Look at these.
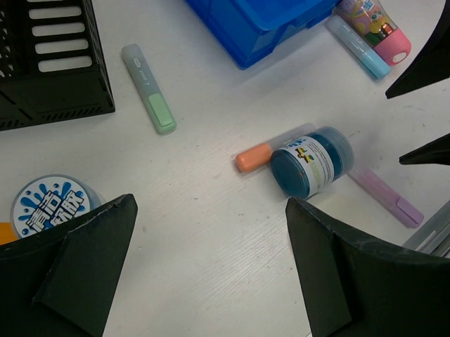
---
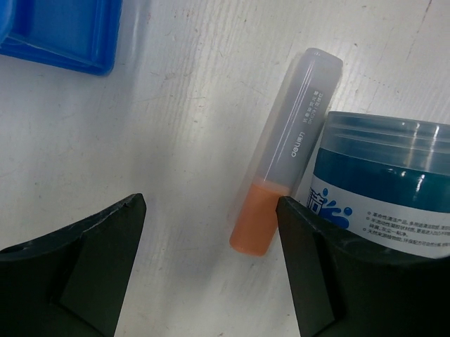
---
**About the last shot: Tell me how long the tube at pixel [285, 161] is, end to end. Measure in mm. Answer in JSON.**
{"estimate_mm": 122}

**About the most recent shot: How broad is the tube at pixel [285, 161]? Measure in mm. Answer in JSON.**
{"estimate_mm": 31}

